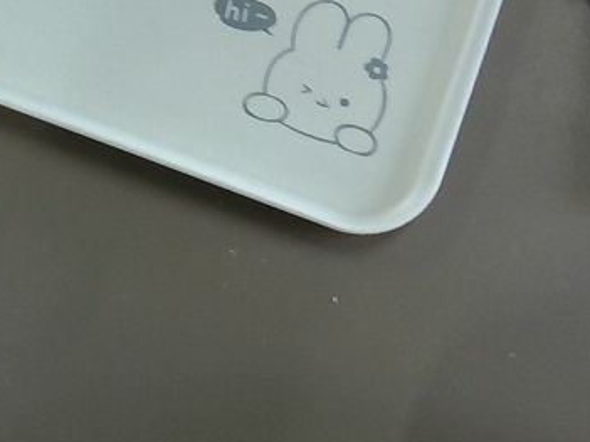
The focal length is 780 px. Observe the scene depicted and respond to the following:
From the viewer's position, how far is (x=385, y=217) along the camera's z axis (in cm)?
32.2

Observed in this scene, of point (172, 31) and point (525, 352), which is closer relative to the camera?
point (525, 352)

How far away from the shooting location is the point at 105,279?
0.324 meters

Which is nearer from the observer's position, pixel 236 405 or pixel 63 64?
pixel 236 405

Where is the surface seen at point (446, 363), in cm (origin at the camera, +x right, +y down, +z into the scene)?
(6.2, 5.8, 31.9)

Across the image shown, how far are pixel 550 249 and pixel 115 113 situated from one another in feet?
0.638

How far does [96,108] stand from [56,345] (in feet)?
0.337

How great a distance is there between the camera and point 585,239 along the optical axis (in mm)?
329

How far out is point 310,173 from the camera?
1.087 feet

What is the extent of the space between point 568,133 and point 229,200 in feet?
0.489

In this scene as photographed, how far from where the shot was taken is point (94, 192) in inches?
13.02

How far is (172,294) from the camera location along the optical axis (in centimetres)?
32.3

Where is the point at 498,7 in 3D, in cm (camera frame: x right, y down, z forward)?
(8.7, -9.2, 33.4)

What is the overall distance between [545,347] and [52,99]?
0.234m

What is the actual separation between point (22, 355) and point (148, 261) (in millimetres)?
64

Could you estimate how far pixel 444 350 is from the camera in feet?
1.051

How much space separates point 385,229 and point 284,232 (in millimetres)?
43

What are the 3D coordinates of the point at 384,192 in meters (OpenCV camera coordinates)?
(0.038, -0.012, 0.329)

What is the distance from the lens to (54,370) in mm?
317

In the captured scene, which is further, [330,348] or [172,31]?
[172,31]

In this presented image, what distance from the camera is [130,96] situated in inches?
13.29
